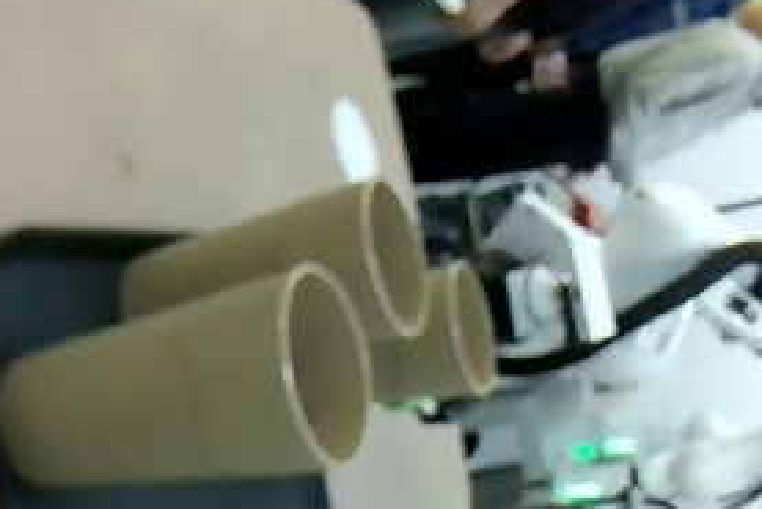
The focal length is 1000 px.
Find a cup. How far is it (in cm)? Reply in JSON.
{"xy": [240, 383], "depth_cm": 38.9}
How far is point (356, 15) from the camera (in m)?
1.05
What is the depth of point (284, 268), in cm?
51.5
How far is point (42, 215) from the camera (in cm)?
51.5
